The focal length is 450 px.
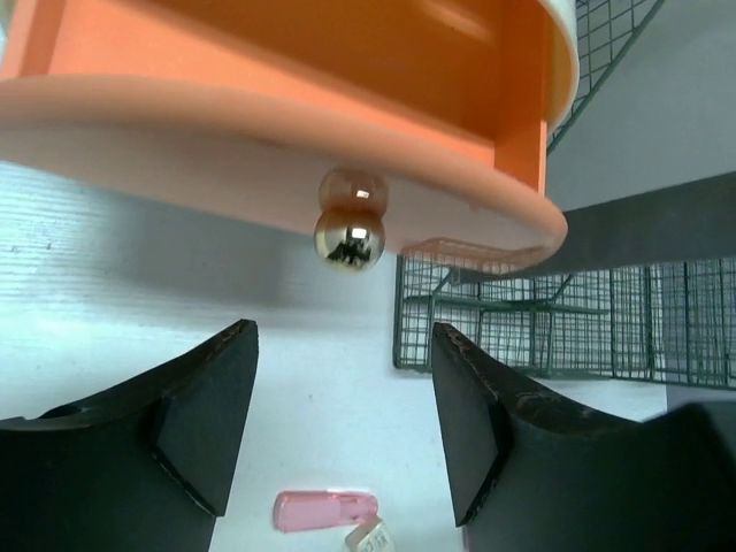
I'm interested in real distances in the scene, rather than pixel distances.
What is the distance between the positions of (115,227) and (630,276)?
59.3cm

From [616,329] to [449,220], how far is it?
0.51 meters

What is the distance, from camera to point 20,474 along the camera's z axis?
5.1 cm

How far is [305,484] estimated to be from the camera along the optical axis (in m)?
0.34

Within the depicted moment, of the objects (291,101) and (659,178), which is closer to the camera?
(291,101)

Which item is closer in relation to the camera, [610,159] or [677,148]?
[677,148]

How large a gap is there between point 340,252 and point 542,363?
16.13 inches

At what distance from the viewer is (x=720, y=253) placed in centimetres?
23.8

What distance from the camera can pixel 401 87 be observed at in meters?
0.20

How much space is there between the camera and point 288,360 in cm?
34.8

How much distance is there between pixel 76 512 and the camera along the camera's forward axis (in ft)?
0.20

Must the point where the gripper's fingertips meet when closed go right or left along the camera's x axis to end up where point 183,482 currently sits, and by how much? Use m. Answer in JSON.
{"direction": "left", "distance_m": 0.030}

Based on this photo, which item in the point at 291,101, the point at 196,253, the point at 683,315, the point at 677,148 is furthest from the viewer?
the point at 683,315

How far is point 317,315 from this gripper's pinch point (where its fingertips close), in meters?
0.22

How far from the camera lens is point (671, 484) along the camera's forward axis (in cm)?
3.9

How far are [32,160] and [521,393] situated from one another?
144mm

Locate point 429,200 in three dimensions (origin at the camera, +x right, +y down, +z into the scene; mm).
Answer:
(20, -23, 128)

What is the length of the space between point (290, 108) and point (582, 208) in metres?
0.27

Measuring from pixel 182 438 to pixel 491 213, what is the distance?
0.328 ft

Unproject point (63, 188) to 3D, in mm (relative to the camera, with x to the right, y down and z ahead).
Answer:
(-189, -59, 286)

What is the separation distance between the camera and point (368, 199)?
5.18 inches

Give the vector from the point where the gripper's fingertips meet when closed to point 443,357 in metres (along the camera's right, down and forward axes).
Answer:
(0.029, 0.005, -0.022)

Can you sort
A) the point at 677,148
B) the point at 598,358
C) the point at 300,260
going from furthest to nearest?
1. the point at 598,358
2. the point at 300,260
3. the point at 677,148

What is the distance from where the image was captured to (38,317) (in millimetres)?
273

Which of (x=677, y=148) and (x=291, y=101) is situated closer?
(x=291, y=101)

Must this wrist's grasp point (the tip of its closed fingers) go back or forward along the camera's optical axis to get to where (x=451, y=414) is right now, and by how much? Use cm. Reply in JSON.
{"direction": "back", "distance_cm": 3.4}

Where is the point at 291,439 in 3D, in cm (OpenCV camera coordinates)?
(-5.2, 12.2, 34.4)
